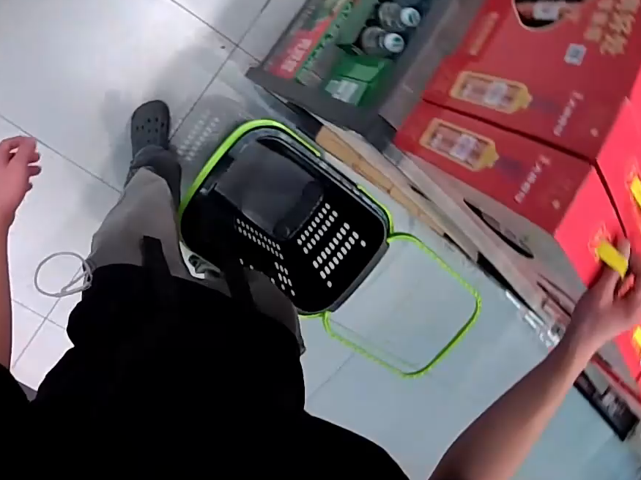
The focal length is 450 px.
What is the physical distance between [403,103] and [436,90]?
0.054 metres

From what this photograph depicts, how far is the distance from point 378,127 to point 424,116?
68 mm

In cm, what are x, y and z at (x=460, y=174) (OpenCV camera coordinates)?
(16.7, -6.9, 50.6)

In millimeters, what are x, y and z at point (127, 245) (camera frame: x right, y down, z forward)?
(-304, 12, 669)

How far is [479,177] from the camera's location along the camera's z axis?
476 mm

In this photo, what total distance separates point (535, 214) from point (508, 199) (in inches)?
1.64

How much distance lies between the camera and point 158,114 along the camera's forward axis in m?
1.258

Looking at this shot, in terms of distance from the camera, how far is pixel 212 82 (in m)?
1.309

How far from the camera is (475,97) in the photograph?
1.759 feet

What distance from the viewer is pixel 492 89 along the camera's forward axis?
0.512m

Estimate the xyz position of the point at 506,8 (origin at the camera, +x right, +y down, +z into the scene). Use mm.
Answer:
(296, -306, 555)

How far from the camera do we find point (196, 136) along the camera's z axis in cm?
136.8

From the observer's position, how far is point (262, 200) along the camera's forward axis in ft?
4.926

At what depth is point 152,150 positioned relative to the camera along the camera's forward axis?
1216mm

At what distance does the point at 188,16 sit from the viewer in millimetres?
1193
